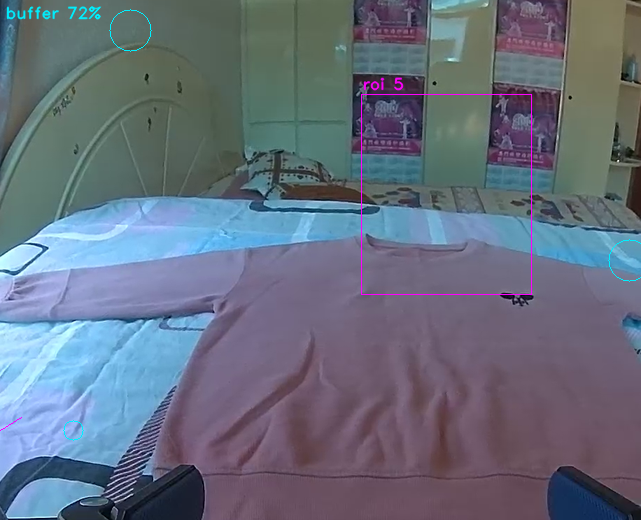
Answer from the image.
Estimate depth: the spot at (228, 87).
Approximately 8.7 feet

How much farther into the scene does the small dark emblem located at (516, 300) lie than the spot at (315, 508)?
Approximately 1.0 feet

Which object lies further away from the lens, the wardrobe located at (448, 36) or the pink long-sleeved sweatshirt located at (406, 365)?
The wardrobe

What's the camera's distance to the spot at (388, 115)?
Approximately 9.2 feet

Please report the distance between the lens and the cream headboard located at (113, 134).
Approximately 5.0 feet

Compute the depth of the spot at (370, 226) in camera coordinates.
Approximately 3.0 feet

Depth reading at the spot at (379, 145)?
Approximately 9.5 feet

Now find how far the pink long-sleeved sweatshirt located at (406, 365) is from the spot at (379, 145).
Approximately 8.2 feet

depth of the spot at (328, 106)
Approximately 9.3 feet

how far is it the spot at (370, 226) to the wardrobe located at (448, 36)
Approximately 7.0 feet

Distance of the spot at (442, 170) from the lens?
Approximately 9.4 feet

